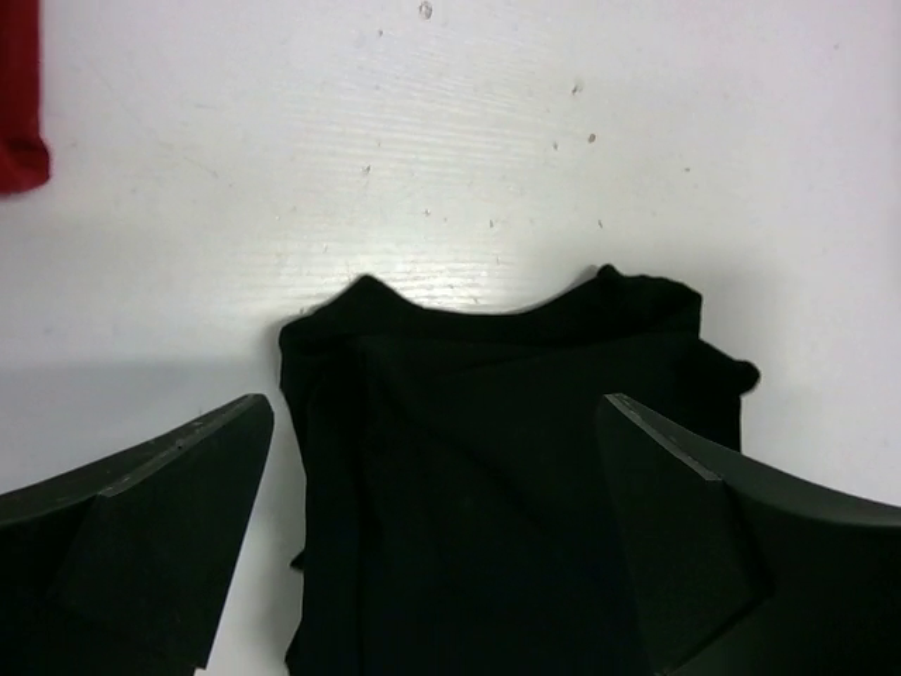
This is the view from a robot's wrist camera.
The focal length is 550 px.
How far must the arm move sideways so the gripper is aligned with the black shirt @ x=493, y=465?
1.0 in to the right
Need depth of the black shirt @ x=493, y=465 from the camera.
Roughly 10.3 in
